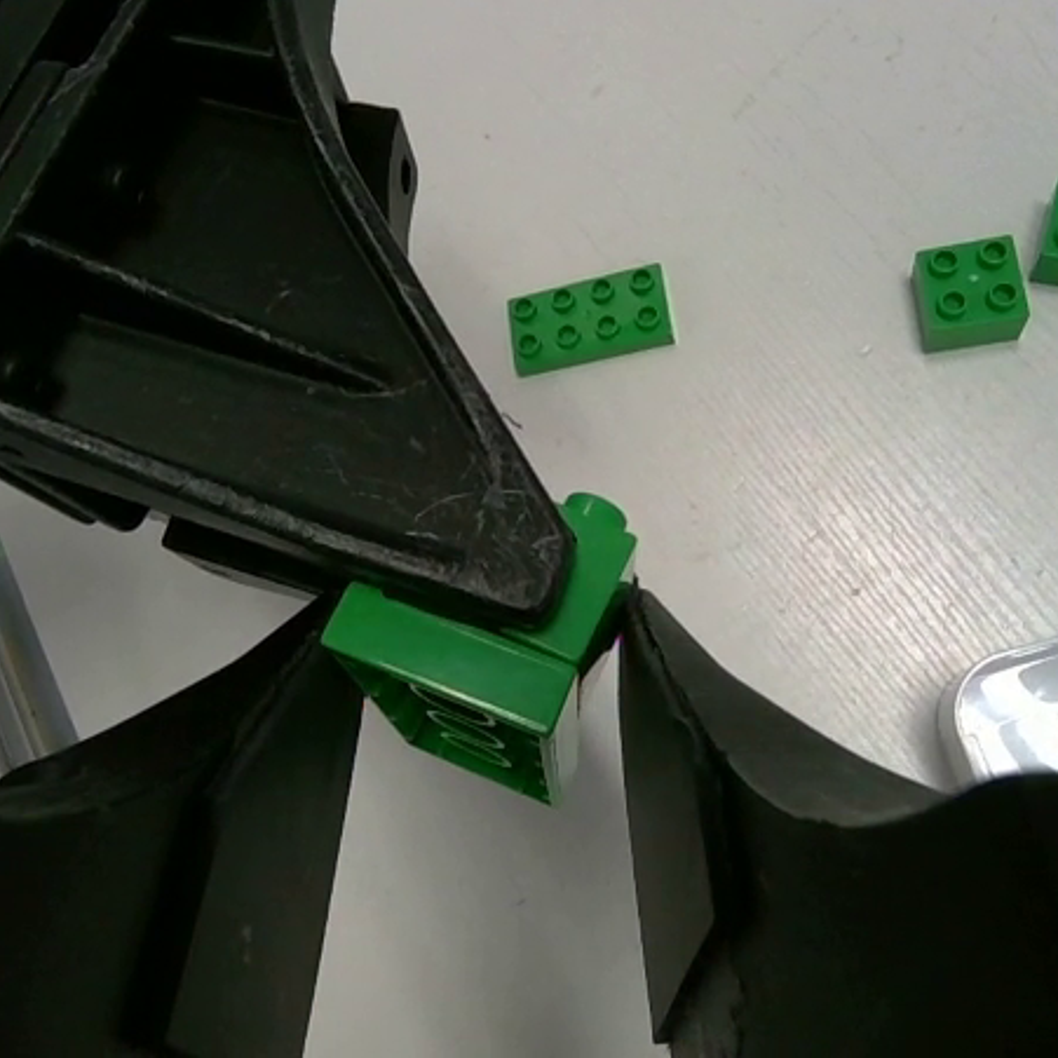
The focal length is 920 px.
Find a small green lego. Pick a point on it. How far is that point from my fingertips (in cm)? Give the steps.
Where the fingertips would meet: pixel (491, 611), depth ~ 14.9 cm
Small green lego: pixel (970, 289), depth ~ 31.4 cm
Ahead = object depth - fingertip depth = 31.4 - 14.9 = 16.5 cm
Right of the fingertips ~ 15.7 cm
Down from the fingertips ~ -9.2 cm
Distance = sqrt(ahead**2 + right**2 + down**2) = sqrt(16.5**2 + 15.7**2 + (-9.2)**2) = 24.6 cm
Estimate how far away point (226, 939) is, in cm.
8.1
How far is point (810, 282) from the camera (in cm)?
35.0
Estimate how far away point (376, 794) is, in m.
0.347
